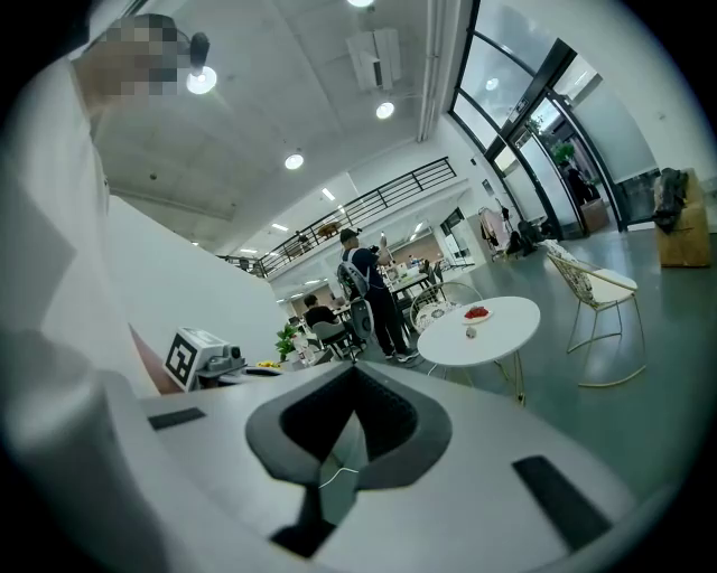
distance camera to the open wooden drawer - No open wooden drawer in this image
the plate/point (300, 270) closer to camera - The plate
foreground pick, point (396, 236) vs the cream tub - Not in frame
